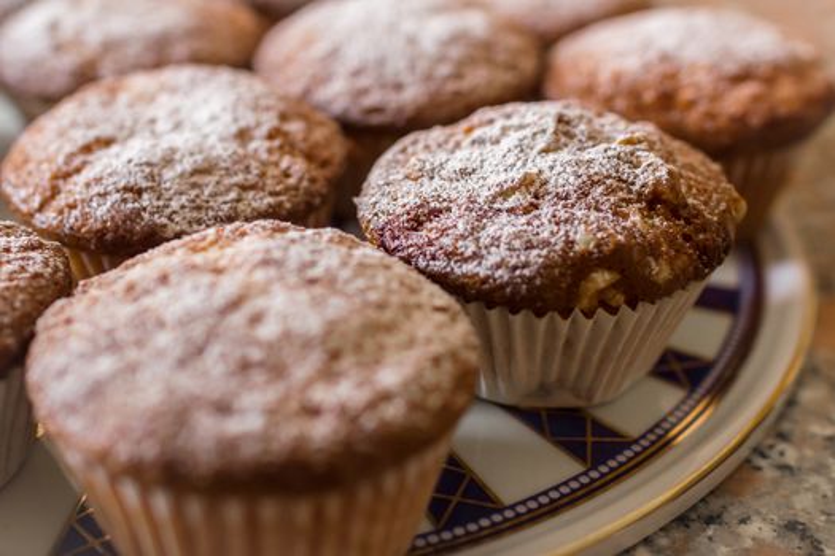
Question: Please determine how far apart the cupcake at 555,242 and the muffin crust at 253,362 are.
Answer: 6.5 cm

Question: Please determine how far apart point 213,297 and point 834,166 are.
Answer: 20.8 cm

Question: Please determine how far apart point 433,189 and point 0,272 are.
Answer: 8.3 cm

Question: Is the gap between the camera and the muffin crust at 253,362 smaller than 46 cm?
Answer: yes

Question: Identify whichever of point 433,189 and point 213,297 lies farther from the camera.
Answer: point 433,189

Question: Give me the range from the camera to the cupcake at 555,242.
Answer: 25.4 cm

Question: How far away does point 834,166 sit from the point where this was shot?
Answer: 37.4 cm

